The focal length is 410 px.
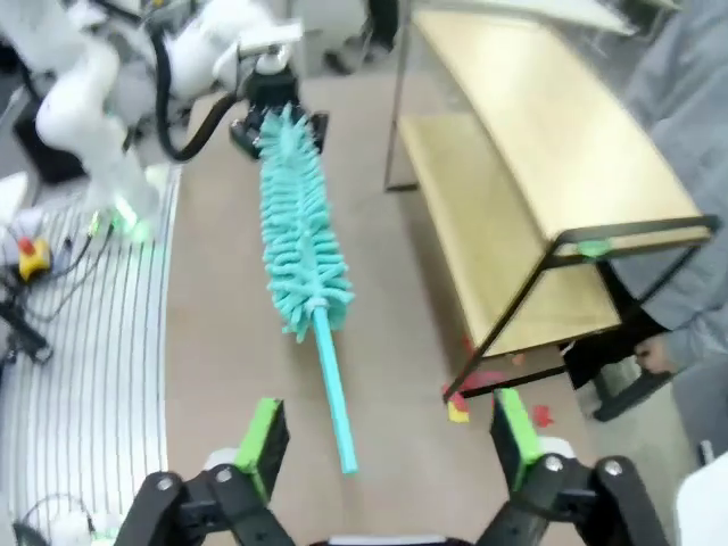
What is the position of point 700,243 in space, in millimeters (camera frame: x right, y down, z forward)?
(314, -36, 287)

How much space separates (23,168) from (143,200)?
6.760ft

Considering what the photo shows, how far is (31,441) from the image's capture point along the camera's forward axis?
583 mm

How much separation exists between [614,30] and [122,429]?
236.3 centimetres

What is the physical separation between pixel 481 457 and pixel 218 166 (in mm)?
701

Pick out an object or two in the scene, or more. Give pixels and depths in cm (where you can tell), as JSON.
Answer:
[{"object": "duster handle", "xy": [332, 388]}, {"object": "shelf", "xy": [546, 126], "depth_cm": 32.8}]

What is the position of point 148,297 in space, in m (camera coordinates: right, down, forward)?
(-0.443, 0.031, 0.769)

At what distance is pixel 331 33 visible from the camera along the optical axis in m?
2.812

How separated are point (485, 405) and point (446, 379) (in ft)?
0.222

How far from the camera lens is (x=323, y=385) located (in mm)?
554

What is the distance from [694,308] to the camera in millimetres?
557

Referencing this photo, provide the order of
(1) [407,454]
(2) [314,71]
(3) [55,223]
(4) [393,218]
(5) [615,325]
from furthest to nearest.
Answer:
(2) [314,71], (3) [55,223], (4) [393,218], (1) [407,454], (5) [615,325]

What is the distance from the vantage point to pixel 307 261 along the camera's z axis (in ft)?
1.229

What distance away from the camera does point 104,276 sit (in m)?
0.788

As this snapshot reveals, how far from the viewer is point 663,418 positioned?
1321mm

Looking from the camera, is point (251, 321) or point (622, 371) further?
point (622, 371)

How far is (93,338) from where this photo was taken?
0.713 m

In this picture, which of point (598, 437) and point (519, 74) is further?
point (598, 437)
